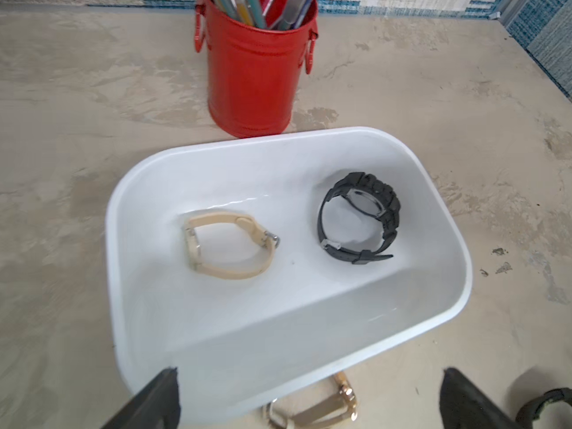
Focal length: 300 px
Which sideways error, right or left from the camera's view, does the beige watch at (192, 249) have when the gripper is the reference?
left
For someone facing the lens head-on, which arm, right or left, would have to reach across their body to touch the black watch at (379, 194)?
right
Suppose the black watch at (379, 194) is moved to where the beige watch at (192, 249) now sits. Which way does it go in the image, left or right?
left
